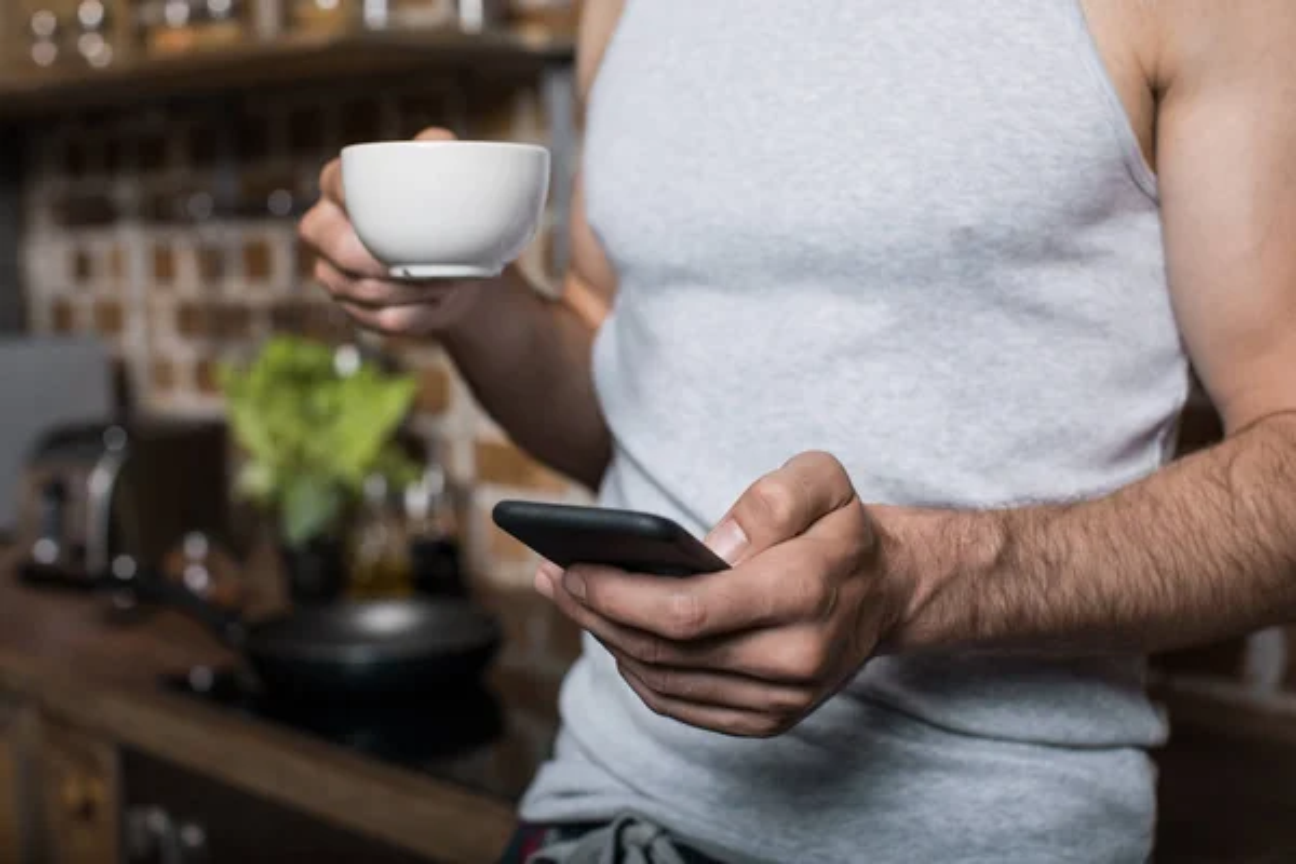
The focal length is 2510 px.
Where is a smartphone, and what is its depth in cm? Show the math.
Location: (608, 538)
Endpoints: (493, 517), (726, 564)
Span in pixels = √((726 − 493)² + (564 − 517)²) = 238 px
True span ≈ 12.7 cm
Depth = focal length × true span / span in pixels = 2510 × 12.7 / 238 = 133.9 cm
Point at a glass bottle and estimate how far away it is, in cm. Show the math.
Location: (433, 536)
Endpoints: (428, 467), (441, 595)
Span in pixels = √((441 − 428)² + (595 − 467)²) = 129 px
True span ≈ 13.6 cm
Depth = focal length × true span / span in pixels = 2510 × 13.6 / 129 = 264.6 cm
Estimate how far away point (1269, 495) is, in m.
1.474
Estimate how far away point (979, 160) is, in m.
1.558
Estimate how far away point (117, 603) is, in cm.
267.2
